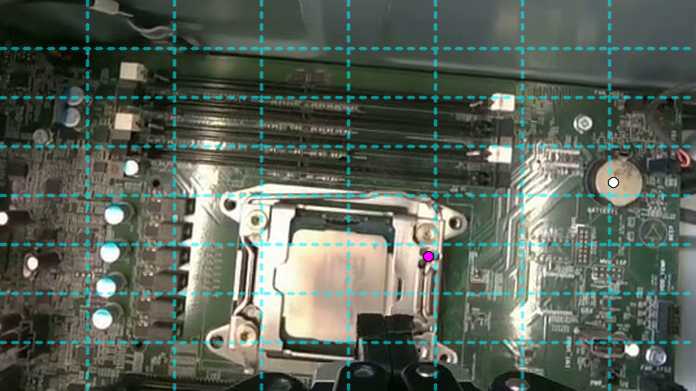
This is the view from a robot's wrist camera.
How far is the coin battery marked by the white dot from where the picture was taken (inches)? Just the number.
8.3

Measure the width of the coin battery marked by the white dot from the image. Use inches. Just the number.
0.9

